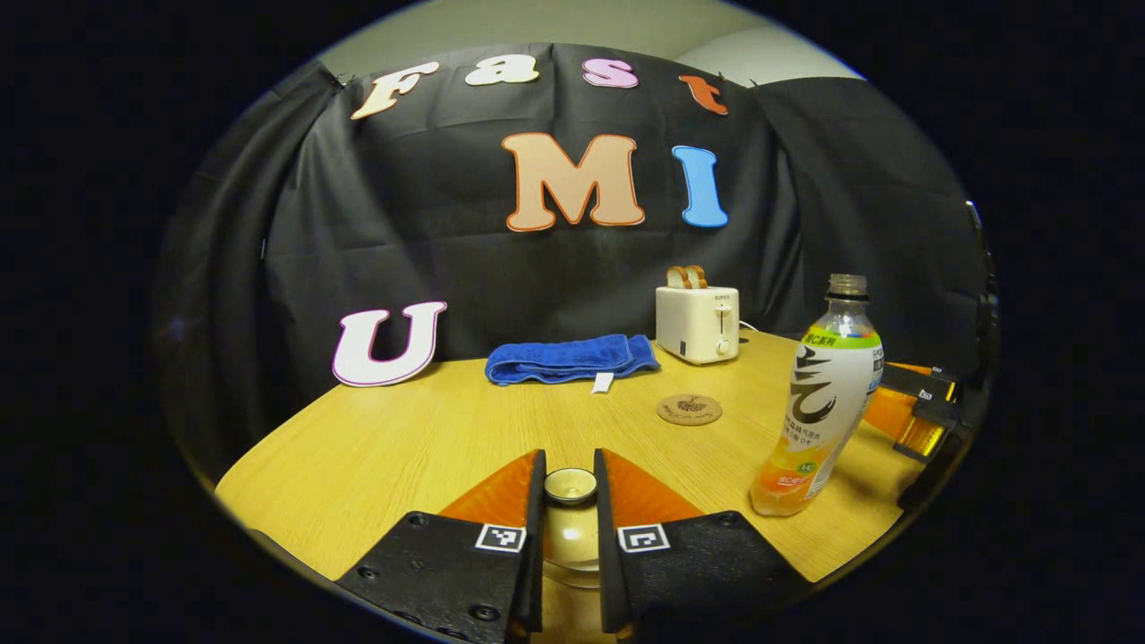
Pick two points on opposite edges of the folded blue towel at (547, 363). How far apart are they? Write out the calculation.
Actual span ≈ 36.6 cm
Edge pixels: (484, 369), (653, 354)
Apparent span = sqrt((653 - 484)^2 + (369 - 354)^2) = 170 px
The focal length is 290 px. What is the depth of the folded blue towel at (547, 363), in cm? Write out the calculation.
Distance = focal length * actual span / apparent span = 290 * 36.6 / 170 = 62.4 cm
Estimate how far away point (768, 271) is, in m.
0.78
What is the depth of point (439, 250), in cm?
68.1
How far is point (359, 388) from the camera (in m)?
0.48
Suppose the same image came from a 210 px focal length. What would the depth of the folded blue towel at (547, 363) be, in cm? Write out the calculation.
Distance = focal length * actual span / apparent span = 210 * 36.6 / 170 = 45.2 cm
